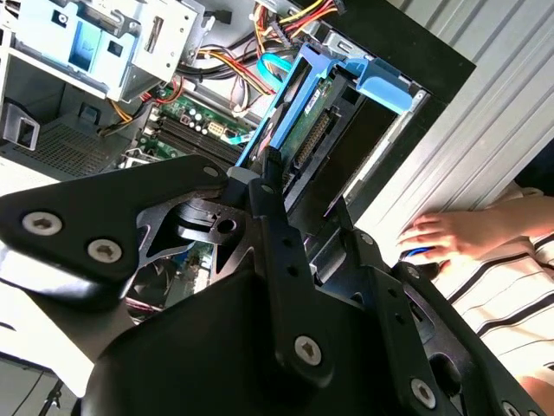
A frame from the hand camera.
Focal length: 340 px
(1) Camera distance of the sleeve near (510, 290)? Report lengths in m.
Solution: 0.623 metres
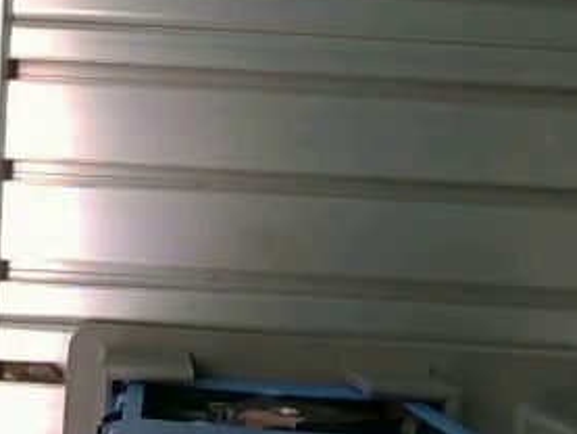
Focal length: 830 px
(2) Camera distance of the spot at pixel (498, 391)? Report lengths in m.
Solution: 0.337 metres
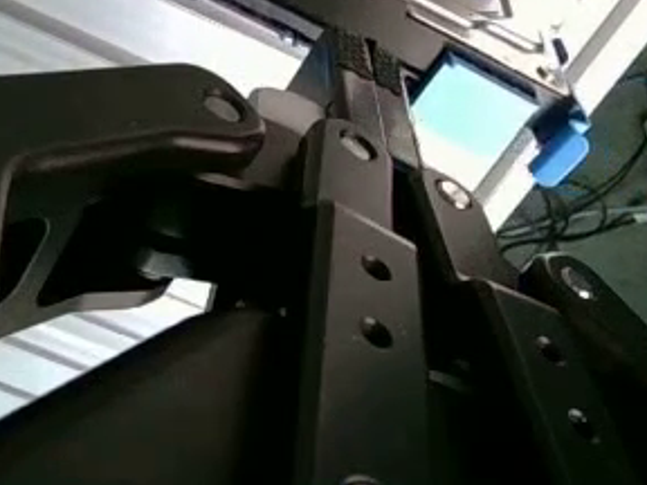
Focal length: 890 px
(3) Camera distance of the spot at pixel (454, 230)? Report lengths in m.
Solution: 0.121 metres
